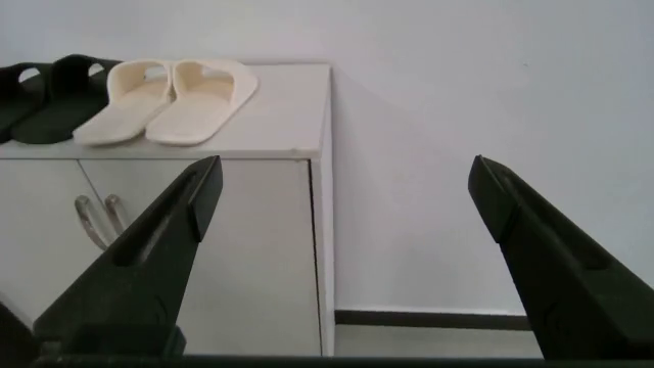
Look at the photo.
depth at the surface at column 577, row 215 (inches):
23.8
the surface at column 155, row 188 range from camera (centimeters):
33.9
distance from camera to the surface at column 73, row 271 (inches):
18.1
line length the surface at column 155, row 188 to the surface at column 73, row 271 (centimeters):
24.4
